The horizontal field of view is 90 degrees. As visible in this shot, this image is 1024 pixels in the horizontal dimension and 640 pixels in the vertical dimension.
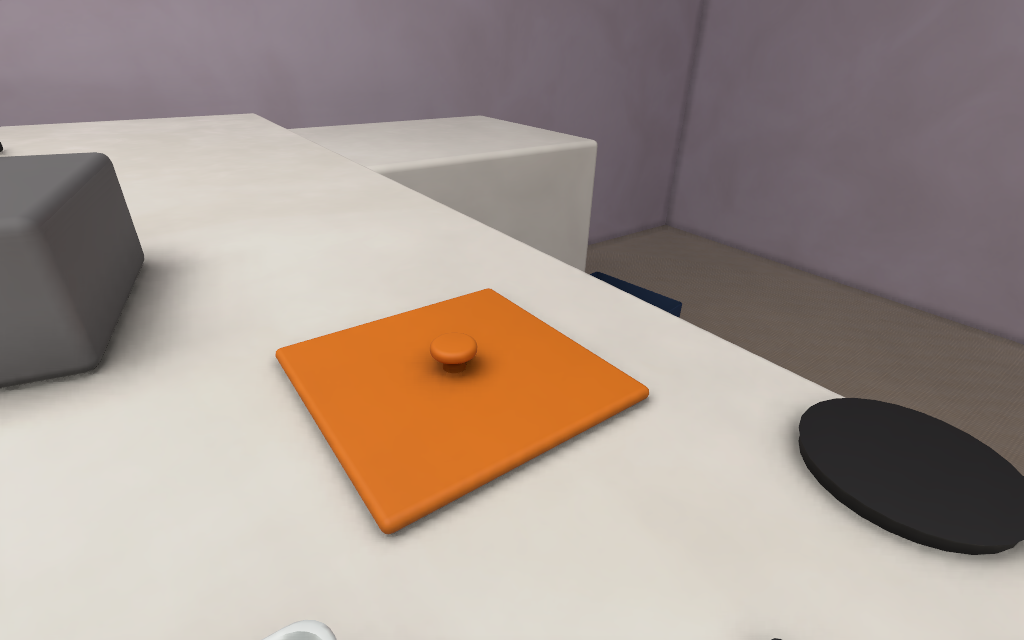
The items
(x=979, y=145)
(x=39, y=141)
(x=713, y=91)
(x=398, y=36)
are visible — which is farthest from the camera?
(x=713, y=91)

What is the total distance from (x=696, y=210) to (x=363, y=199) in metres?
2.463

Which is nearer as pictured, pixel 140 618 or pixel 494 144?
pixel 140 618

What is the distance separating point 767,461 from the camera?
23.8 centimetres

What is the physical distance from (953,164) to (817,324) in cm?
73.1

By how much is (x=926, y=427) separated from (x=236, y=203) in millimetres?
636

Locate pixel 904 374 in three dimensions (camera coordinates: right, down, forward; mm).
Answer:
(1254, 174, 1629)

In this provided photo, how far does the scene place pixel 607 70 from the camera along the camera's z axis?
2.214 meters

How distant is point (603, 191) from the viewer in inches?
98.53

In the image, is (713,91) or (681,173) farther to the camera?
(681,173)

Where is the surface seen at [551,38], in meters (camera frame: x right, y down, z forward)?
(0.154, -1.095, 1.984)

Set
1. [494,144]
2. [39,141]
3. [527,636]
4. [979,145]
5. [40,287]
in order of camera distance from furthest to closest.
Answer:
1. [979,145]
2. [494,144]
3. [39,141]
4. [40,287]
5. [527,636]

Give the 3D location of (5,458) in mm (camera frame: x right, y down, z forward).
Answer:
(-227, 62, 229)

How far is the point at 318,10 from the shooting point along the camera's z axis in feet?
4.867

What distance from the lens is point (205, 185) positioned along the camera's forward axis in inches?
25.24

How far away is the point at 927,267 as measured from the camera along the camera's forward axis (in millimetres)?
1978

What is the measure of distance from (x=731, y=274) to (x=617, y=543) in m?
2.332

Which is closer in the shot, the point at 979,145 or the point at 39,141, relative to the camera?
the point at 39,141

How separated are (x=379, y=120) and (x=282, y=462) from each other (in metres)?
1.692

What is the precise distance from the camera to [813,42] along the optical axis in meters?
2.081

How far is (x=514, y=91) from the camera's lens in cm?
198.0

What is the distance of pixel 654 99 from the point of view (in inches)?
96.78

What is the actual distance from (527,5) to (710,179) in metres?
1.290
